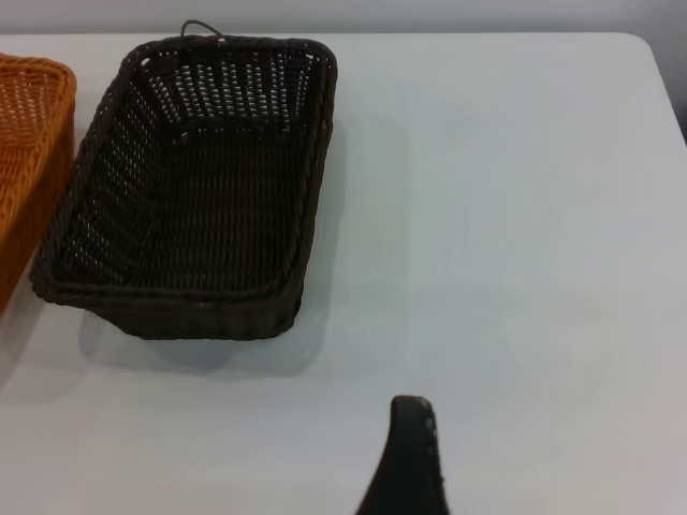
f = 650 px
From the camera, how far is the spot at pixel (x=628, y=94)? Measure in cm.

Around 67 cm

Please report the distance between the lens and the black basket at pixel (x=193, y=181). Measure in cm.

Around 63 cm

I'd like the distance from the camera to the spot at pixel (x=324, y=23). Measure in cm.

Around 77 cm

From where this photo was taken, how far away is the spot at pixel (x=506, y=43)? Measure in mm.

Around 719 mm

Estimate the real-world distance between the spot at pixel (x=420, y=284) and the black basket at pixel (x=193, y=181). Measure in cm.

Around 25 cm

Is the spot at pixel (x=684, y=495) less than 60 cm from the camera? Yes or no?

Yes

